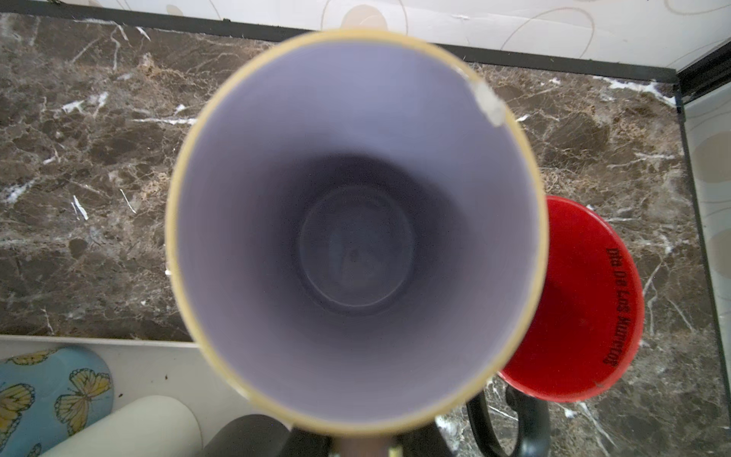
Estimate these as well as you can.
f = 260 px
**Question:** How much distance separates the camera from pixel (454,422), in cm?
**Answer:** 23.0

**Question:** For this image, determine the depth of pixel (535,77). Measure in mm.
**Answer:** 294

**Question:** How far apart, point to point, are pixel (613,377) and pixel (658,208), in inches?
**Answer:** 10.0

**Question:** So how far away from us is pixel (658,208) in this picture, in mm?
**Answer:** 275

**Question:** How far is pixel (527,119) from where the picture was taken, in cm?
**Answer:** 28.4

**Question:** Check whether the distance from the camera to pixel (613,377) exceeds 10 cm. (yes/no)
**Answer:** Yes.

